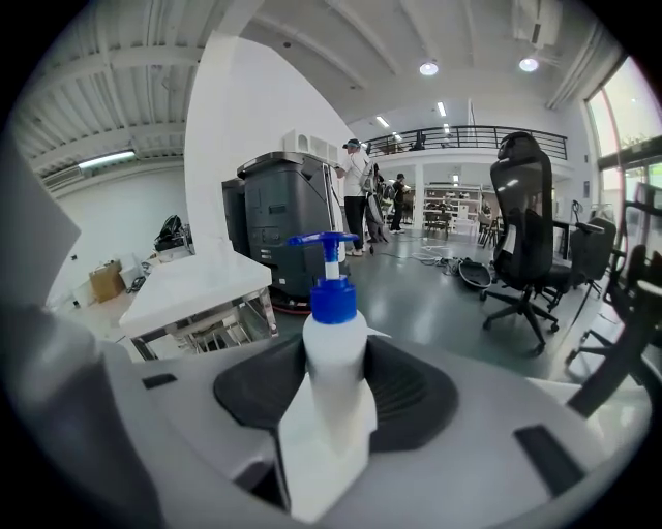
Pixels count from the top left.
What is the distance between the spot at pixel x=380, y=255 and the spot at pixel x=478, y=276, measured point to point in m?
~1.33 metres
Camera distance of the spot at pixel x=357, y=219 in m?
~2.13 metres
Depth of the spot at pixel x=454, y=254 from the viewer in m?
~2.24 metres
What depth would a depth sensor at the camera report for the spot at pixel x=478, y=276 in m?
~1.22 metres
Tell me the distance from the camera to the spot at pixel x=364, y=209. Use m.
~2.19 metres
